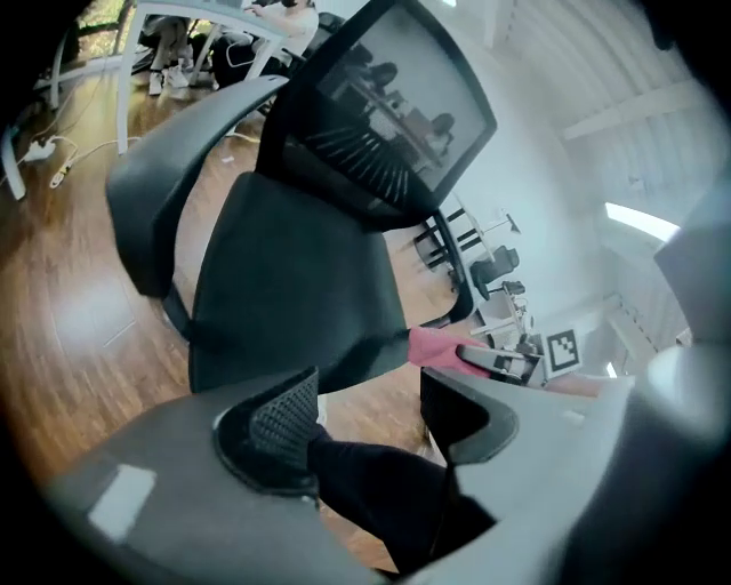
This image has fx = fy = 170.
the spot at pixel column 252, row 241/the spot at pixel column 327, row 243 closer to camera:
spot at pixel column 252, row 241
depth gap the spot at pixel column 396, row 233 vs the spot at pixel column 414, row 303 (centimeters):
39
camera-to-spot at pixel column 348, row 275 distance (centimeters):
35
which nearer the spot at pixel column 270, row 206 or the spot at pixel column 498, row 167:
spot at pixel column 270, row 206
